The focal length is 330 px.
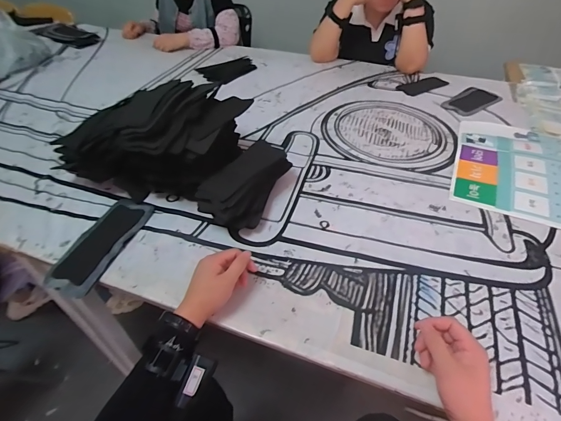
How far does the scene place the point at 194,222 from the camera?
2.316ft

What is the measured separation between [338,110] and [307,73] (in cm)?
35.5

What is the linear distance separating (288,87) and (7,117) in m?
1.115

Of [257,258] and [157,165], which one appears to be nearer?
[257,258]

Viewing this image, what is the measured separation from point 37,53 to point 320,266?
173.4cm

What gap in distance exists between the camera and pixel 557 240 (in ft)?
2.165

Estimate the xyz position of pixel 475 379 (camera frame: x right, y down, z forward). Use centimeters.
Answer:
(24.3, 21.0, 40.6)

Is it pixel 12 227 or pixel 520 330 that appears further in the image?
pixel 12 227

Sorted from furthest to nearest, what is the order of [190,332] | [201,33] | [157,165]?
[201,33] → [157,165] → [190,332]

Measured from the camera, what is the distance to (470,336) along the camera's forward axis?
0.432 m

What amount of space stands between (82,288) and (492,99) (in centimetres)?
131.5

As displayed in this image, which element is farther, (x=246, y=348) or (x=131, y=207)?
(x=246, y=348)

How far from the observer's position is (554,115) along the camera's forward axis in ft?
3.443

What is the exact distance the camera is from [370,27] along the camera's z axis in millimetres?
1394

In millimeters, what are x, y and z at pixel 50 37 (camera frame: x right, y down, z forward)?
(-1161, -877, 1650)

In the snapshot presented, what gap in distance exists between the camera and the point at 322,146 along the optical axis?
906mm

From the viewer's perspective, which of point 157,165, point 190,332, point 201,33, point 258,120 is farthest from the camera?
point 201,33

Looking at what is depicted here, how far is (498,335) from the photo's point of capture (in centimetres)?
52.3

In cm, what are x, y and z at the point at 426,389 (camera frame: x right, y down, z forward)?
(20.9, 25.6, 46.6)

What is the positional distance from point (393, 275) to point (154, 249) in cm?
47.0

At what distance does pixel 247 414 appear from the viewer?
1.107 m

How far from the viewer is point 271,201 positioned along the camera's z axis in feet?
2.444

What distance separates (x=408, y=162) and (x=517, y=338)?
468mm
